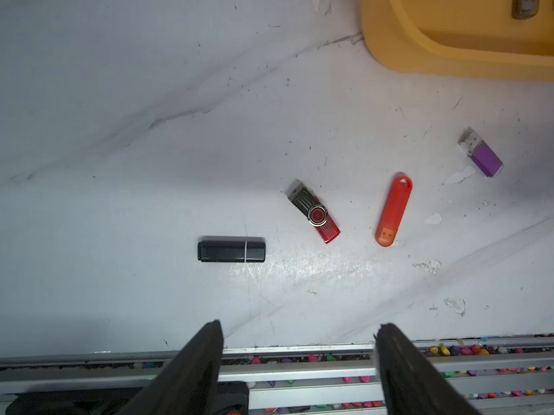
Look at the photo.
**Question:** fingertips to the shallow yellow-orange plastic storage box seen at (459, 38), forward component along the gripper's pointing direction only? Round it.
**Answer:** 18cm

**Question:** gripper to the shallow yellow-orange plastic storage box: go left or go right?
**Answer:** Right

